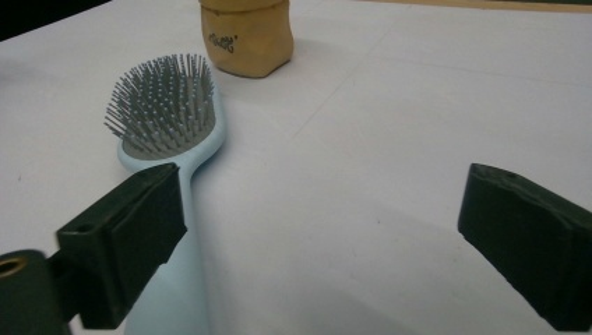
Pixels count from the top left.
Q: At which pixel can you see a brush, and how far away, in cm?
A: (168, 116), 19 centimeters
